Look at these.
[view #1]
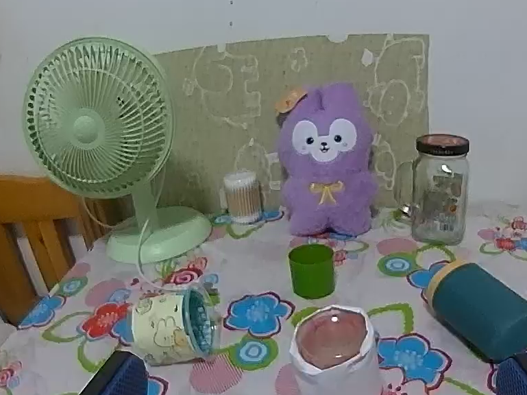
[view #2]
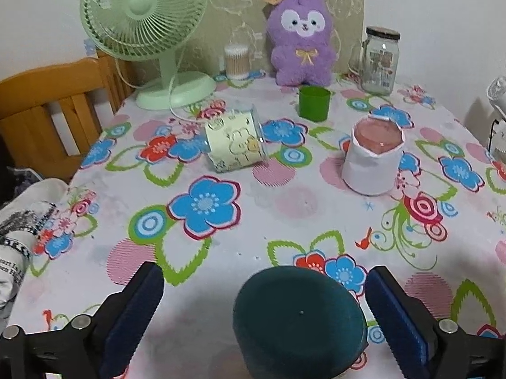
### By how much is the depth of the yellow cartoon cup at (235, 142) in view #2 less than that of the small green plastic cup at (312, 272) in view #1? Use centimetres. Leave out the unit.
14.4

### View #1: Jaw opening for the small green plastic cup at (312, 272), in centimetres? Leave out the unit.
4.9

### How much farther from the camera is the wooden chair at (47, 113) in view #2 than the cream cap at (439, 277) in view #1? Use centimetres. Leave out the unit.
19.4

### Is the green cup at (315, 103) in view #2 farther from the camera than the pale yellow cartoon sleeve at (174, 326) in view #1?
yes

